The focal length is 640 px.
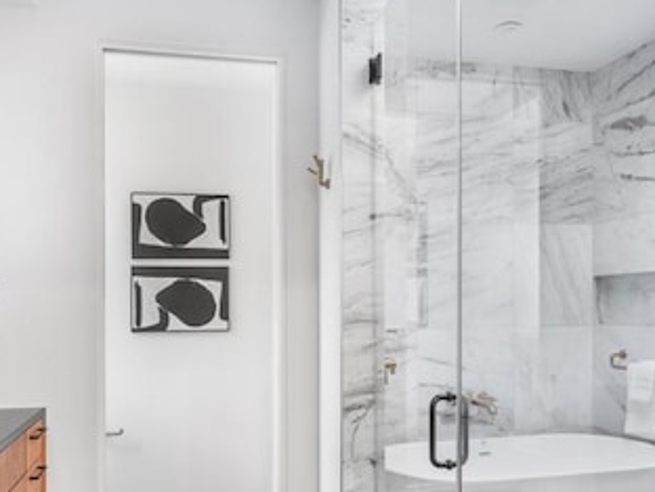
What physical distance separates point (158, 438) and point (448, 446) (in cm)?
223

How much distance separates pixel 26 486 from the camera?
2.17 metres

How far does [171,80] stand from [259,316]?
4.92ft

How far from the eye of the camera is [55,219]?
269 centimetres

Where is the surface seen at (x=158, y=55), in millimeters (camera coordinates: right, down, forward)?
(-739, -814, 2882)

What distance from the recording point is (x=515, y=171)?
199cm

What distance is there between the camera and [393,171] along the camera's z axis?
2.47 meters

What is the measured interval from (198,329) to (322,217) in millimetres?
1391

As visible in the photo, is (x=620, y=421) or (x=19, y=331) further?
(x=19, y=331)

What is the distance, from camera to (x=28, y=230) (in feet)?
8.71

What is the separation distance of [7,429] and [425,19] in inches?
78.6

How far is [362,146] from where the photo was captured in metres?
2.57

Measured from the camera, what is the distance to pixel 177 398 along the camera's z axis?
3782 mm

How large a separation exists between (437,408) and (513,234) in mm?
640

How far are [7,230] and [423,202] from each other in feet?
5.56

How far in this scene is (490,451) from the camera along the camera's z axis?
6.49ft

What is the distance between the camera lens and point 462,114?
2.13 meters

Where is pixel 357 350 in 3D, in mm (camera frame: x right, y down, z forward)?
(120, 418, 2514)

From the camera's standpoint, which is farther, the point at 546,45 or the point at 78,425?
the point at 78,425

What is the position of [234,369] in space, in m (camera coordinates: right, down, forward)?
(-0.58, 0.76, 3.87)

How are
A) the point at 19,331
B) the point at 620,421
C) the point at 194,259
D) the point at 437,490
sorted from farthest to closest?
1. the point at 194,259
2. the point at 19,331
3. the point at 437,490
4. the point at 620,421

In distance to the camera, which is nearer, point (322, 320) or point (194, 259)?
point (322, 320)

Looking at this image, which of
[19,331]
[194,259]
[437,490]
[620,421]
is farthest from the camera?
[194,259]
